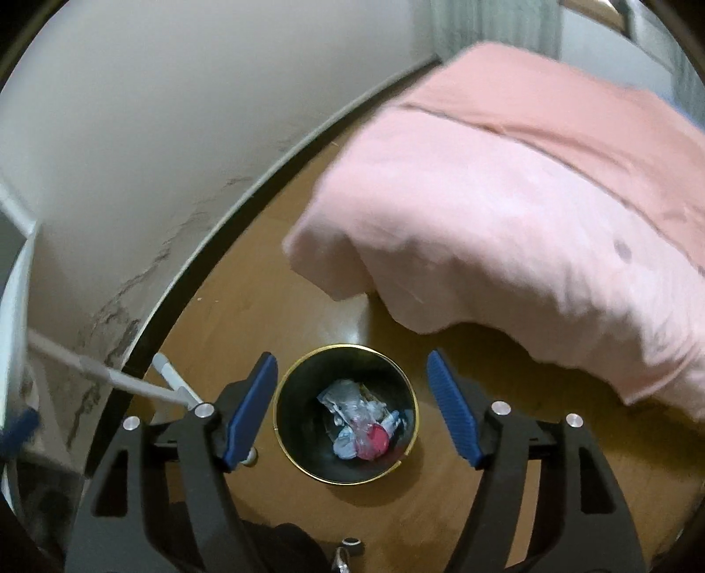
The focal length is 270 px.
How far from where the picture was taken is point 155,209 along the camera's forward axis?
65.5 centimetres

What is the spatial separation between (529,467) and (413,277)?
626mm

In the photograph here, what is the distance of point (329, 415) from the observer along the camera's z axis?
0.612m

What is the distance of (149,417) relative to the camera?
0.688 m

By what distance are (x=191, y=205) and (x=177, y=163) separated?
0.533 ft

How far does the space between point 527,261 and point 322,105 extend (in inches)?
47.94

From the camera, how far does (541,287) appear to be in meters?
0.285

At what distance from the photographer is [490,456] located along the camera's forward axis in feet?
0.198

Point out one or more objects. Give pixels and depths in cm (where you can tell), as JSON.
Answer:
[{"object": "dark baseboard", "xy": [207, 260], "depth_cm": 91.7}, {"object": "white rod", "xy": [110, 375]}]

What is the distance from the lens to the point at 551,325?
0.317 metres

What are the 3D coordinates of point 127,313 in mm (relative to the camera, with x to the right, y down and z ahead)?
(-767, 86, 671)

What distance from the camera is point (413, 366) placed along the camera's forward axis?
685mm

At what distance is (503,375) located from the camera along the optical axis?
2.044ft

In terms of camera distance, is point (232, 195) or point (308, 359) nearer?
point (308, 359)

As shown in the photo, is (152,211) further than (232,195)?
No

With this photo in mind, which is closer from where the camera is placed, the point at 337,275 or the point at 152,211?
the point at 337,275

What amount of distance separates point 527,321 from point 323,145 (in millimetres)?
1232

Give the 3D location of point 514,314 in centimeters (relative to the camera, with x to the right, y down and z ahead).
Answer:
(23.4, 3.8, 34.6)
